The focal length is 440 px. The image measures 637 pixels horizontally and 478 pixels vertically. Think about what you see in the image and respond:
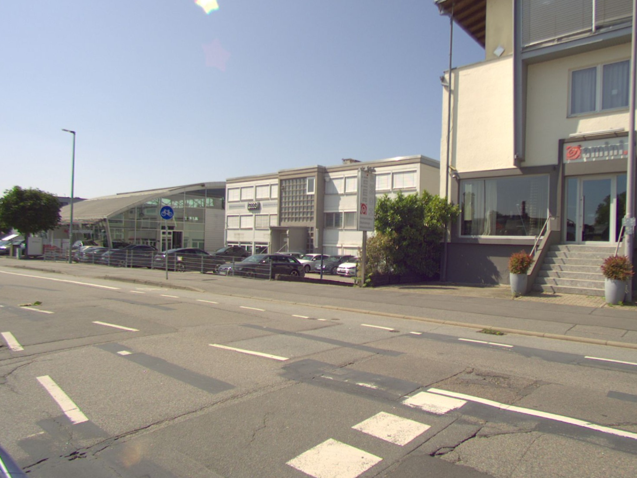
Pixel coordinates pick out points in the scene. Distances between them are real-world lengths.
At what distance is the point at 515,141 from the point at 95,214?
1902 inches

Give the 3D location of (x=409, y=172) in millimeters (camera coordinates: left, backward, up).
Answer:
(-7221, -33962, 5077)

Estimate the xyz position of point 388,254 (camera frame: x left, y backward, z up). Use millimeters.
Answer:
(-2570, -15880, -560)

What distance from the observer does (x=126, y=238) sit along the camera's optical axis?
75803 mm

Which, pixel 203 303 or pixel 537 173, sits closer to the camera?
pixel 203 303

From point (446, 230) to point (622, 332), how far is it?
9272 mm

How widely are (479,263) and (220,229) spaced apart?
155 ft

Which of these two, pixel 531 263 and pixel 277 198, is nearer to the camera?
pixel 531 263

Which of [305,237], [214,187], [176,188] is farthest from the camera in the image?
[214,187]

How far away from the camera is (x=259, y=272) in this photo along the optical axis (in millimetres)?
18089

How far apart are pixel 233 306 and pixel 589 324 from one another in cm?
823

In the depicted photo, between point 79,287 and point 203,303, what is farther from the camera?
point 79,287

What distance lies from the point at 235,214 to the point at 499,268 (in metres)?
37.0

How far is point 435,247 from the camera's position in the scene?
17522mm

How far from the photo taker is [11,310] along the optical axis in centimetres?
987

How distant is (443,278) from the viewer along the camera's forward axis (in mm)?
17462

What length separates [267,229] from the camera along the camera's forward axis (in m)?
45.4

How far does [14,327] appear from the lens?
8.01m

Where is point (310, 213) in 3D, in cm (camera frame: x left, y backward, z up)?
(65, -4010, 225)

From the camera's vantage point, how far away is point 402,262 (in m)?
17.5

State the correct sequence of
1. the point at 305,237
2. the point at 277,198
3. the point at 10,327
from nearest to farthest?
the point at 10,327 → the point at 305,237 → the point at 277,198

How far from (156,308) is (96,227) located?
45806 mm

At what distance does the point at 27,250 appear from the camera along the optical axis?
142 ft
